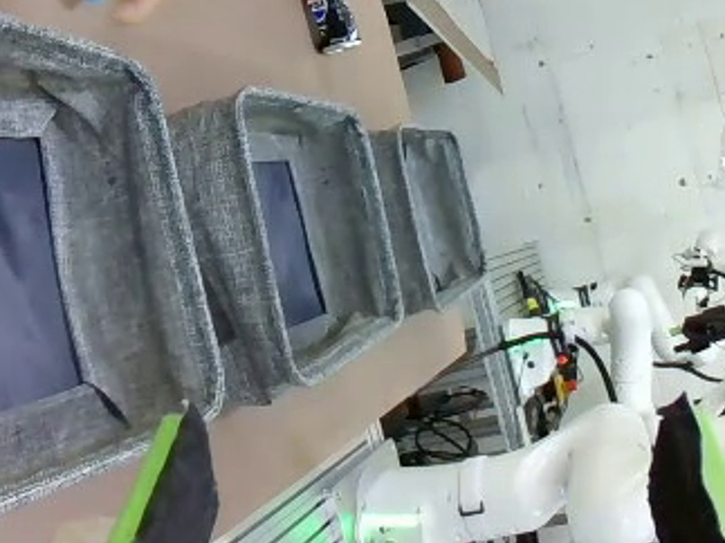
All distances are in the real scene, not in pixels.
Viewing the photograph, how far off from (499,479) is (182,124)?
0.668 m

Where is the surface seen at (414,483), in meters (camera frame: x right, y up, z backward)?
(0.069, -0.288, -1.080)

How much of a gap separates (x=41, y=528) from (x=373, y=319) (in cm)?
44.8

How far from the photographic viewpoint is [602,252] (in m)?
3.640

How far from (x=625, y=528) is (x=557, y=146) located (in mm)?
2926

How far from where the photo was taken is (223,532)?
0.583 m

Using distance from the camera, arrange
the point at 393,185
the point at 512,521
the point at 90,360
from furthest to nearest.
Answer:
1. the point at 512,521
2. the point at 393,185
3. the point at 90,360

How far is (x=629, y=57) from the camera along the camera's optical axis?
11.466ft

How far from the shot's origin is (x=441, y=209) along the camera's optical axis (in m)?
1.170

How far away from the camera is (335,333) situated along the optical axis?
2.574ft

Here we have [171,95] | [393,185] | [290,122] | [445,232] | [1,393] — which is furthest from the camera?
[445,232]

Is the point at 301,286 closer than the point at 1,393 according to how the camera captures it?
No

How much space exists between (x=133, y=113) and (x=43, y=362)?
0.161 meters

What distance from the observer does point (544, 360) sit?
2.120 metres

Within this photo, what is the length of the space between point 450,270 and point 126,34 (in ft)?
2.219

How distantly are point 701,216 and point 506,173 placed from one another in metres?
0.934

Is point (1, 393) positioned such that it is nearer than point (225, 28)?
Yes

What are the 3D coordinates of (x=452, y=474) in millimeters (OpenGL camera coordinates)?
(118, -272, -1061)

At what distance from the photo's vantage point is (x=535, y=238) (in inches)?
147.29

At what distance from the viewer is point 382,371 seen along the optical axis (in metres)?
0.929

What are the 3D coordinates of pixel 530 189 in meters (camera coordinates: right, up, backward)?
(0.784, 0.377, -3.725)

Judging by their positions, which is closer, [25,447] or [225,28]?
[25,447]

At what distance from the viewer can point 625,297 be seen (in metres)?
1.995
